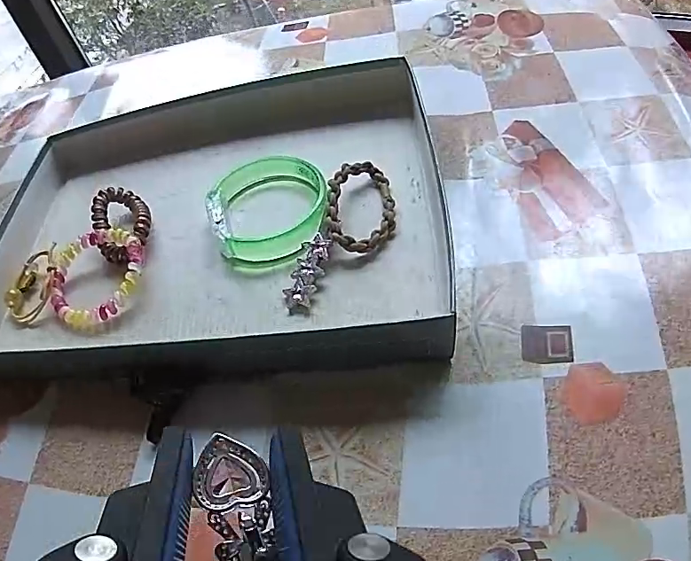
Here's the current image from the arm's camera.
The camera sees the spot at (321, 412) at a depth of 24 cm.
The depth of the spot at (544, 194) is 30 cm.
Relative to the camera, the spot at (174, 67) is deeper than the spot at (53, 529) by 26 cm.
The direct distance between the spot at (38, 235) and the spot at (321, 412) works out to 27 cm.
